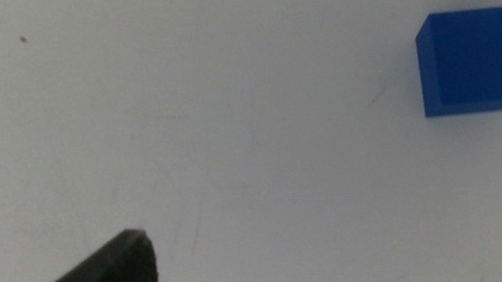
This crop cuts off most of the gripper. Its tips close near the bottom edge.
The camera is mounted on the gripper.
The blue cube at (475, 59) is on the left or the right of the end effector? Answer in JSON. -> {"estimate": "right"}
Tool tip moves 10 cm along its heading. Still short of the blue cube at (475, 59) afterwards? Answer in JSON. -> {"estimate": true}
